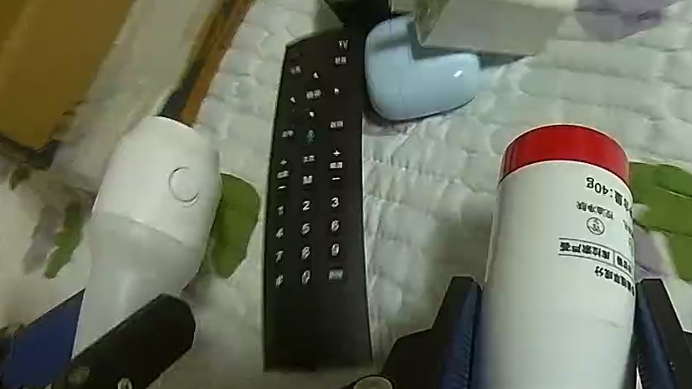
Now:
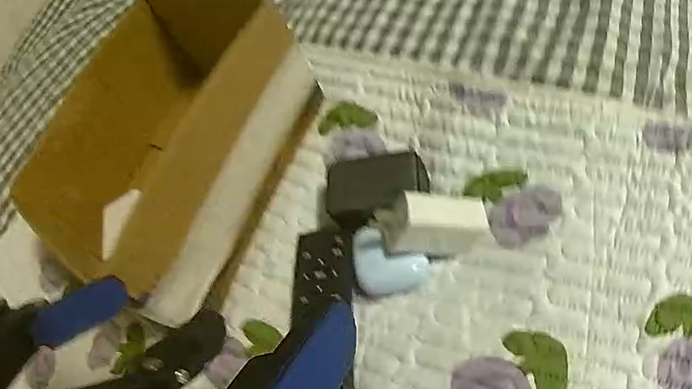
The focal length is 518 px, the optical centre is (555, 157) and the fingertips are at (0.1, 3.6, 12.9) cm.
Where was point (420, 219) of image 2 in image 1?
out of view
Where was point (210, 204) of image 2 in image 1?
out of view
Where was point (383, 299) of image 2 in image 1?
[410, 125]
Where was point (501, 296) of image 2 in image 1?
[600, 112]
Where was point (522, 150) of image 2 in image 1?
out of view
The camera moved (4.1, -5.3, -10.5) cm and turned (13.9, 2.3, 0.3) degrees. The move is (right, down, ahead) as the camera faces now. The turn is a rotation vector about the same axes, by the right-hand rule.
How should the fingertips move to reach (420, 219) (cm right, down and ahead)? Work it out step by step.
Match in image 1: out of view, so can't triangulate
Estimated depth ≈ 28.2 cm
Right of the camera ≈ -7.6 cm
Down from the camera ≈ 3.5 cm
Offset = (right, down, depth) − fingertips = (-7.6, 3.5, 28.2) − (0.1, 3.6, 12.9) = (-7.7, -0.1, 15.3) cm
Is that point where the fingertips would close? no
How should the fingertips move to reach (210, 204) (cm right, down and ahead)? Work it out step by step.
Match in image 1: out of view, so can't triangulate
Estimated depth ≈ 26.7 cm
Right of the camera ≈ -21.3 cm
Down from the camera ≈ 2.9 cm
Offset = (right, down, depth) − fingertips = (-21.3, 2.9, 26.7) − (0.1, 3.6, 12.9) = (-21.4, -0.7, 13.8) cm
Is that point where the fingertips would close? no
